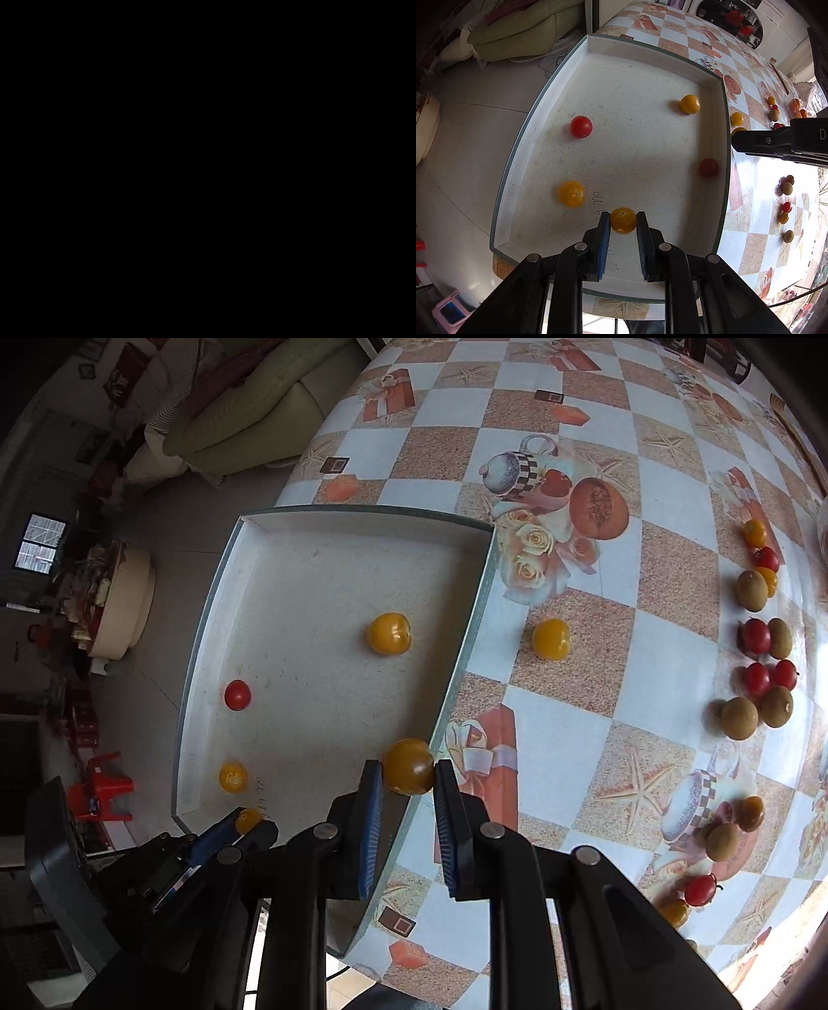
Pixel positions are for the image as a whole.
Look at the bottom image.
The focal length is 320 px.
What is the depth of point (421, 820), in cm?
18.5
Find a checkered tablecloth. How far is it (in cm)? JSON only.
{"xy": [570, 731], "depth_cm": 15.7}
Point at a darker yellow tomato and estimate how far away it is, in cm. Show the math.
Location: (408, 766)
Edge pixels: (407, 738), (409, 795)
Size in pixels = sqrt((409 - 407)^2 + (795 - 738)^2) = 57 px
True size: about 2.2 cm
Depth = focal length * true size / size in pixels = 320 * 2.2 / 57 = 12.4 cm
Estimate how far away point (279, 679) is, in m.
0.223
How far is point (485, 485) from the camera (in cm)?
18.3
